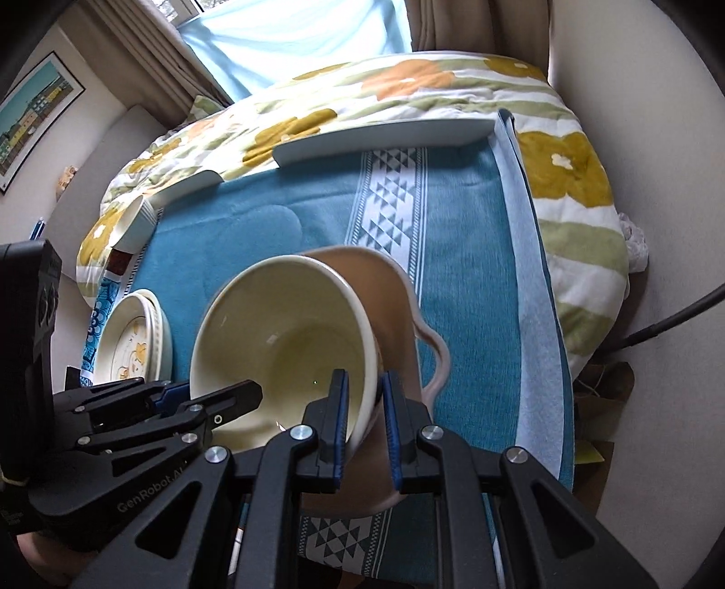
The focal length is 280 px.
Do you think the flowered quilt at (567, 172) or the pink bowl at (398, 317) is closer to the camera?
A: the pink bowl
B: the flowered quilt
A
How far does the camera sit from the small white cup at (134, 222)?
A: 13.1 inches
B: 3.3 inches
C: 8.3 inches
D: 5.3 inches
A
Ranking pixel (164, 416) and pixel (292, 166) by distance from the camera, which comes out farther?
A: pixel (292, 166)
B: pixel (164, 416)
A
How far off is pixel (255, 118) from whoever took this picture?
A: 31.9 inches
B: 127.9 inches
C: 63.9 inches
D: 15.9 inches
A
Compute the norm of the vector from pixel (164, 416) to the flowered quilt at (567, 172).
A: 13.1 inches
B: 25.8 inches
B
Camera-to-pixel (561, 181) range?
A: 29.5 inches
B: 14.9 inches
B
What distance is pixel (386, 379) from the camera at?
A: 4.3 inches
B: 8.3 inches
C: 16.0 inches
A
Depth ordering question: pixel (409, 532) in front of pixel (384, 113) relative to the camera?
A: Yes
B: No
A
